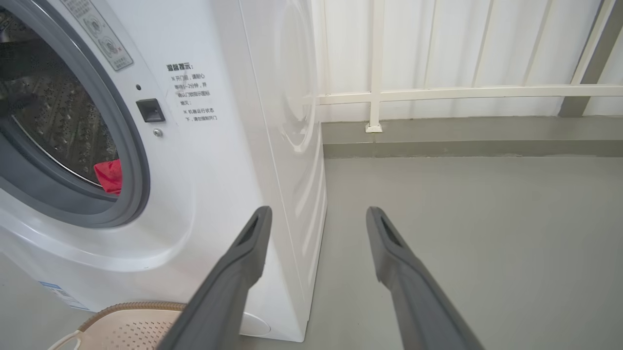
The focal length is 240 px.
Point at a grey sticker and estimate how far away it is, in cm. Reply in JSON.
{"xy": [109, 38], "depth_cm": 18.8}
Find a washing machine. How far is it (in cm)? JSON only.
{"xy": [163, 85], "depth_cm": 18.5}
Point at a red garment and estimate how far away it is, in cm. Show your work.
Location: (109, 168)
Edges: (106, 162), (112, 193)
Size in pixels = √((112 − 106)² + (193 − 162)²) = 32 px
Actual size ≈ 4.7 cm
Distance from the camera = focal length × actual size / size in pixels = 240 × 4.7 / 32 = 35.2 cm
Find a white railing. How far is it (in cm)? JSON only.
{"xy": [375, 96], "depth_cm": 90.2}
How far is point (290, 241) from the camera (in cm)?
33.1
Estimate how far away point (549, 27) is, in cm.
78.5
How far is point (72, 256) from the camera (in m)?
0.377
